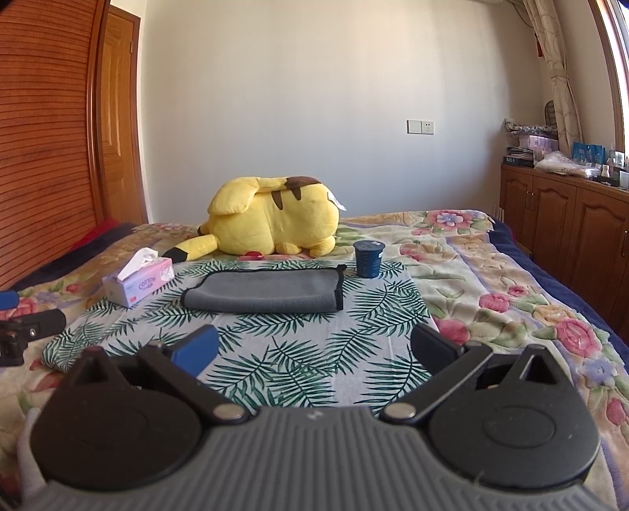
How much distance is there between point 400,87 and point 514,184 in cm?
91.5

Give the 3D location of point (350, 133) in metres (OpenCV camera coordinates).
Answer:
(0.211, -0.749, 1.636)

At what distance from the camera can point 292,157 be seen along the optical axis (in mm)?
1721

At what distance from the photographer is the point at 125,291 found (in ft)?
1.58

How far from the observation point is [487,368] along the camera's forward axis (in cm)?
7.4

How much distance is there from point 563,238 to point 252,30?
6.982 feet

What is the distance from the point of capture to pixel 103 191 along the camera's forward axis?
88.6cm

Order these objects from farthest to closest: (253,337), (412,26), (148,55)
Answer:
(148,55) > (412,26) > (253,337)

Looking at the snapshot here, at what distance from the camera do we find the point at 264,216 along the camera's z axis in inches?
31.27

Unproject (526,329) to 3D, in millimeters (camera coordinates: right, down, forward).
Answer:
(372, 128, 404)

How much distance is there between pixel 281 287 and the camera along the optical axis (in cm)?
55.4

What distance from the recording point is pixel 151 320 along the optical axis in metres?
0.44

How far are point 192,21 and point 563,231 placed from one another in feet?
8.40

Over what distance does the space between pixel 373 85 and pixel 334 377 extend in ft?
5.58

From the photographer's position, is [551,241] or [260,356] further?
[551,241]

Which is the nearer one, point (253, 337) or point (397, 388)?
point (397, 388)

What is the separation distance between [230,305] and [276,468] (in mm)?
469

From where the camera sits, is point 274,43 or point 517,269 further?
point 274,43

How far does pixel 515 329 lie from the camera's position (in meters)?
0.41

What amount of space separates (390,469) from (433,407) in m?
0.02

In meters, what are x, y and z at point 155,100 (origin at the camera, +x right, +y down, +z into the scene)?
(-1.132, -1.109, 1.615)

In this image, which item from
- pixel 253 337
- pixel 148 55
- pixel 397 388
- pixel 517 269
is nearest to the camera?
pixel 397 388

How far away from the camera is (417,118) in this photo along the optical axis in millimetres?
1557
